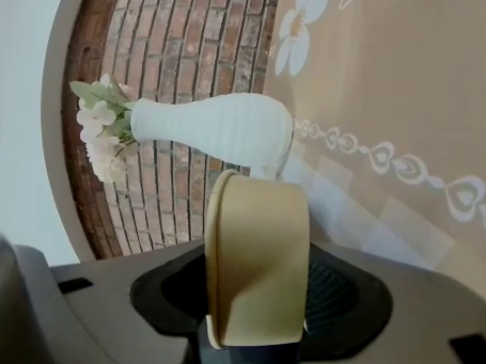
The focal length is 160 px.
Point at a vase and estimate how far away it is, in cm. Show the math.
Location: (238, 128)
Opposite edges: (212, 97), (212, 156)
Size in the image = 156 - 97 = 59 px
Actual size ≈ 7.7 cm
Depth = focal length · actual size / size in the image = 160 · 7.7 / 59 = 20.9 cm
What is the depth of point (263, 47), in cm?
48.3
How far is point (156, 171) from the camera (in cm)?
52.4
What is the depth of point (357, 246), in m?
0.099
